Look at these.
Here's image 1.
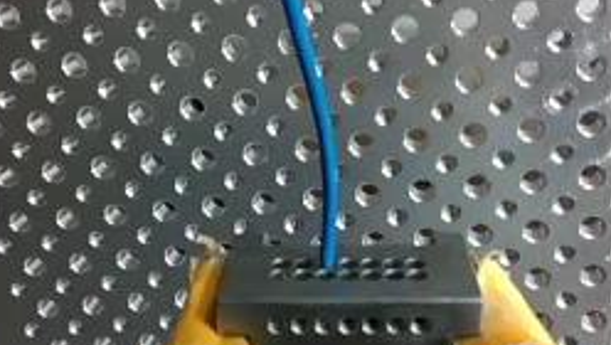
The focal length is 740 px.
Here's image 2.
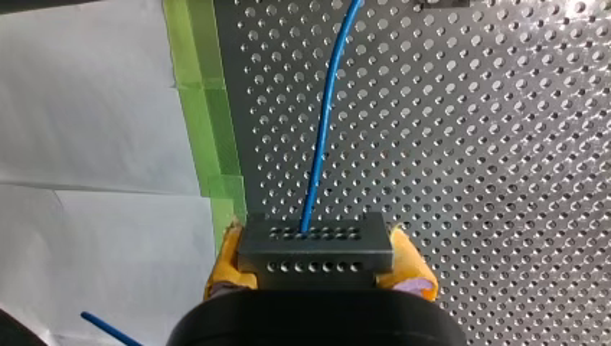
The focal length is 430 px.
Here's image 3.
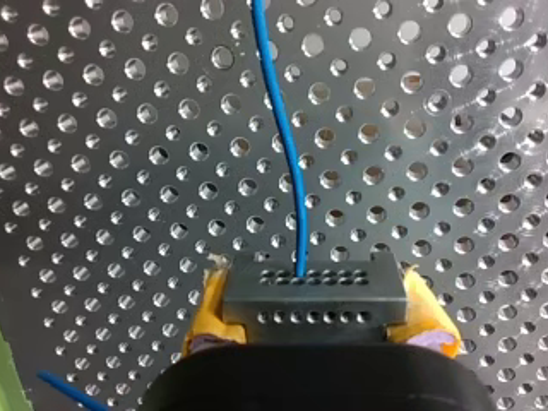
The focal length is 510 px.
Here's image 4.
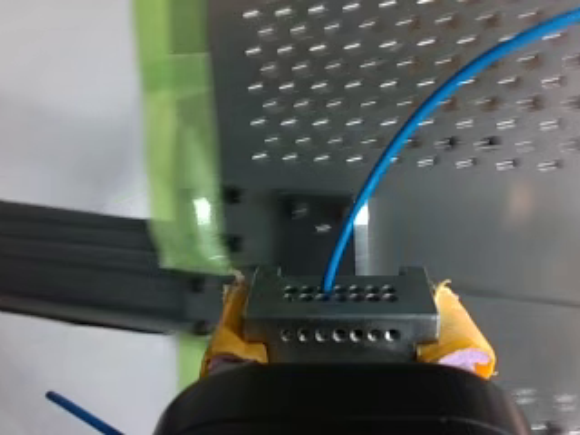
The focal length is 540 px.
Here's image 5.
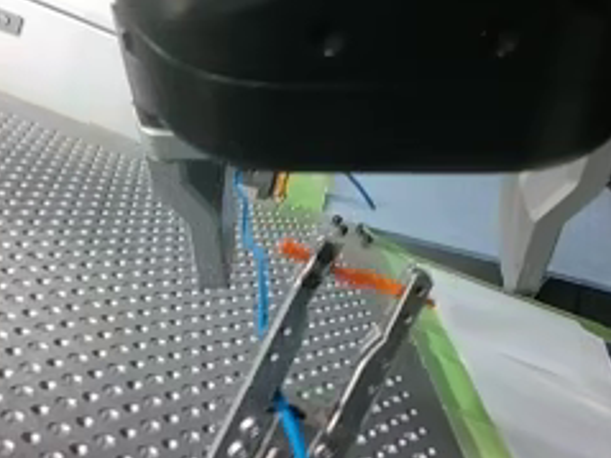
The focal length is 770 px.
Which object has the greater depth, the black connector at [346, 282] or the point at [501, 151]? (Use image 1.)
The point at [501, 151] is farther.

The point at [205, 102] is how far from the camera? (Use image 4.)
The depth is 33.6 centimetres.

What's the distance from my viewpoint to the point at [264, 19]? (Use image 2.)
Somewhere near 40.0 centimetres.

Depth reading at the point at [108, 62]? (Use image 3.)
It's roughly 23.7 centimetres from the lens.

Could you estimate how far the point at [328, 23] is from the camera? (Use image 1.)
The camera is 25.5 centimetres from the point at [328, 23].

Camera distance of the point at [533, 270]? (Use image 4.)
Maybe 27.2 centimetres.

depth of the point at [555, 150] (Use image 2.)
About 40.7 centimetres.

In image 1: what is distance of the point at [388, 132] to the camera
Close to 26.6 centimetres.

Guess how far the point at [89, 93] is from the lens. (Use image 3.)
Depth: 24.4 centimetres.

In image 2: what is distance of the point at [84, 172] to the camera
It's roughly 50.3 centimetres from the lens.

